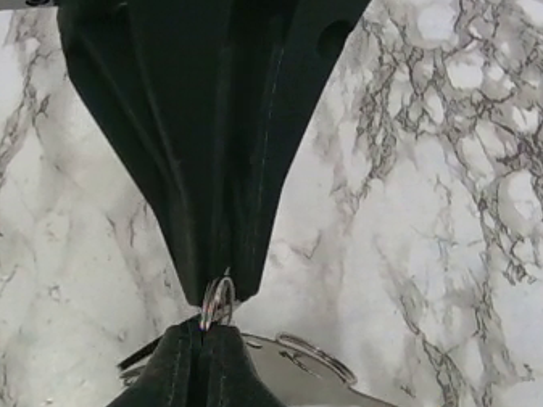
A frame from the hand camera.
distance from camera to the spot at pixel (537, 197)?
13.8 inches
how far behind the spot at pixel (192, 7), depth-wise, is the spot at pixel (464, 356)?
7.6 inches
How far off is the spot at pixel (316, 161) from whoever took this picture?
14.4 inches
